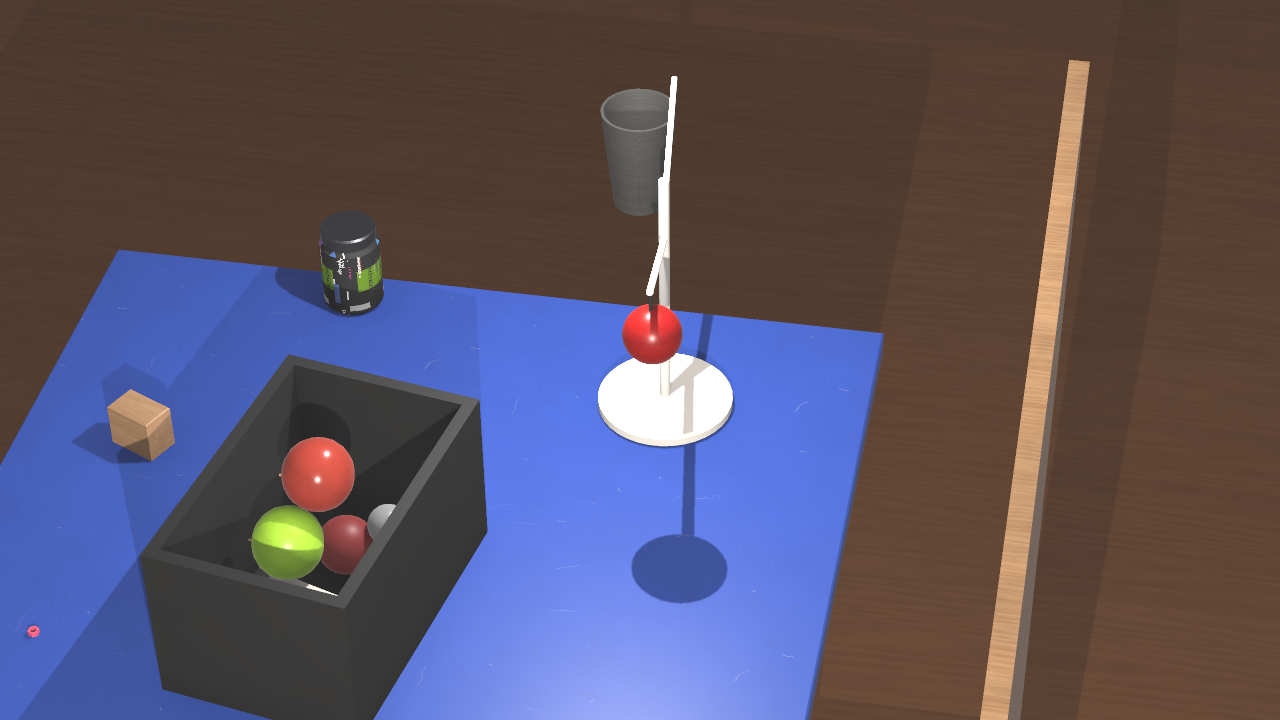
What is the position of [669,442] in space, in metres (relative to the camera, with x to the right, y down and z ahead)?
(0.030, 0.084, 2.890)

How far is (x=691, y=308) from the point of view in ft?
14.971

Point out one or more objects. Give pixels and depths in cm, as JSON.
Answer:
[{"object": "ball", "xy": [652, 334], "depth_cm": 263.8}, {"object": "jar", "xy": [351, 262], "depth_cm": 301.7}]

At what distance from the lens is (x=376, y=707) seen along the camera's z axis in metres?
2.608

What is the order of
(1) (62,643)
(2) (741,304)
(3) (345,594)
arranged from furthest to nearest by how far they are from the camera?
1. (2) (741,304)
2. (1) (62,643)
3. (3) (345,594)

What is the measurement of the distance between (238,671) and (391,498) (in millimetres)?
289

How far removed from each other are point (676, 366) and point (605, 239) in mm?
1749

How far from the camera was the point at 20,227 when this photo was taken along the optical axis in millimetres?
4752

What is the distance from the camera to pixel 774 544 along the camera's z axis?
9.130 ft

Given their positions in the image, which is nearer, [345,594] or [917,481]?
[345,594]

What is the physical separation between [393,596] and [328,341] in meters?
0.516

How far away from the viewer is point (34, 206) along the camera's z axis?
4797mm

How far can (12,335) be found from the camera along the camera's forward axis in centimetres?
452.9

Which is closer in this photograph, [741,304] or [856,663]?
[856,663]

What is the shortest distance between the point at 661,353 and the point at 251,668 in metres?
0.473

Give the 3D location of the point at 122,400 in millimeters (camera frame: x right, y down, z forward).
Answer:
(-524, 41, 2887)

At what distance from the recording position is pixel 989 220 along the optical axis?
4736 millimetres

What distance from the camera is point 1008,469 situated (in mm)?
4255
